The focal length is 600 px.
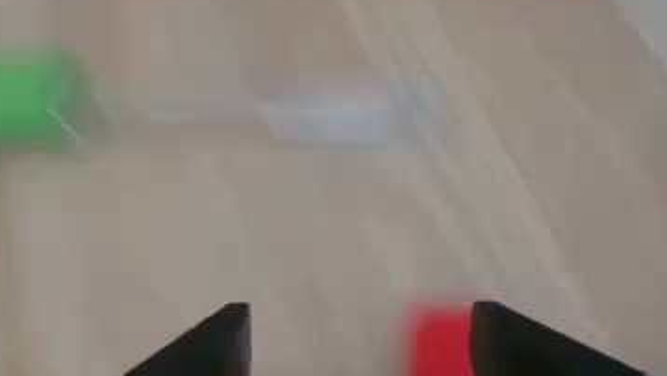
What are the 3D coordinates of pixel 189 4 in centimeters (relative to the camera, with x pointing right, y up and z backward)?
(-4.6, 5.9, -19.4)

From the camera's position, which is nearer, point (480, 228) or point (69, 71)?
point (480, 228)

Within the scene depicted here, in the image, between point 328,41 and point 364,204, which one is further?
point 328,41

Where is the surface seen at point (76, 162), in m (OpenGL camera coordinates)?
(-0.076, 0.008, -0.175)

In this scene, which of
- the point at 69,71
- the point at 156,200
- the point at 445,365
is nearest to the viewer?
the point at 445,365

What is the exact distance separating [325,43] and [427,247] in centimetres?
6.9

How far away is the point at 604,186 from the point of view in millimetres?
153

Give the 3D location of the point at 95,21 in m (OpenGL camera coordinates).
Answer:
(-0.078, 0.055, -0.196)

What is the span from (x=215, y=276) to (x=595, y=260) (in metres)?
0.094

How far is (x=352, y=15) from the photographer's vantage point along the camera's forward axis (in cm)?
18.3

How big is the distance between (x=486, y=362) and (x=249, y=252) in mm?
75

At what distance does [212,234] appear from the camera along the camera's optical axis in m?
0.160

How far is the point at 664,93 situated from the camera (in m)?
0.161

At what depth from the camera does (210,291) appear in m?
0.154

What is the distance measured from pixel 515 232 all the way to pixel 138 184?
103mm

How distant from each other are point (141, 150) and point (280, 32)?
5.5 cm

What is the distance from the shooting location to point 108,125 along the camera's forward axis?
179 mm

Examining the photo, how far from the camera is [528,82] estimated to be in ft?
0.548

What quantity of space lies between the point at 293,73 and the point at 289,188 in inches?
1.45

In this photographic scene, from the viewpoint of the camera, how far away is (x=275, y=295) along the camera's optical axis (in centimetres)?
15.1

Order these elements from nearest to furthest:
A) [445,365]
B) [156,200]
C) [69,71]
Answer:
[445,365], [156,200], [69,71]

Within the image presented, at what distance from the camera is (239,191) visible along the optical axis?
0.164m

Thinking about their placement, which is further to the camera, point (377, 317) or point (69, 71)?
point (69, 71)
